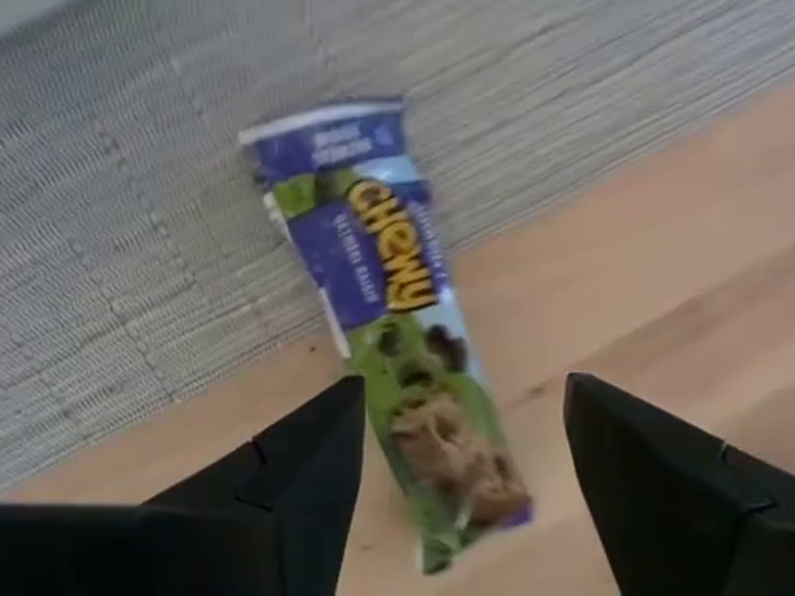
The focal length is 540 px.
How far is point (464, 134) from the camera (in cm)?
15.0
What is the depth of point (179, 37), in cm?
13.1
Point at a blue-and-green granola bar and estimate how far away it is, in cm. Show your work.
Position in the image: (403, 346)
Edge pixels: (315, 108), (486, 530)
Apparent size = √((486 − 315)² + (530 − 108)²) = 455 px
Actual size ≈ 12.7 cm
Distance from the camera = focal length × actual size / apparent size = 540 × 12.7 / 455 = 15.1 cm
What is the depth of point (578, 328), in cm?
17.1
